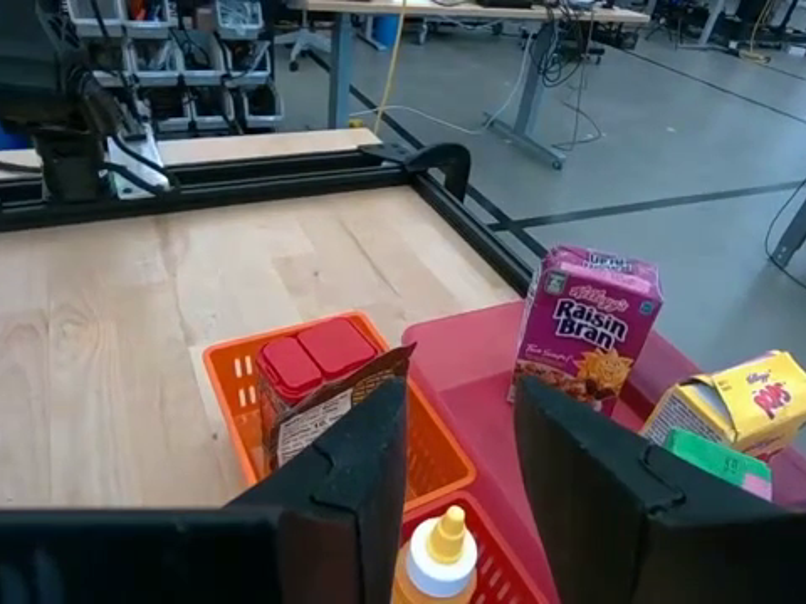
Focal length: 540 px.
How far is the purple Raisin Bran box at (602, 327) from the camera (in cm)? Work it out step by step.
True span: about 7.7 cm
Opposite edges: (528, 299), (644, 344)
Span in pixels = sqrt((644 - 528)^2 + (344 - 299)^2) = 124 px
Depth = focal length * true span / span in pixels = 540 * 7.7 / 124 = 33.5 cm
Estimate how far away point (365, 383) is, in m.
0.265
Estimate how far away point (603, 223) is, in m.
2.504
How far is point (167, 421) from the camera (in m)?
0.361
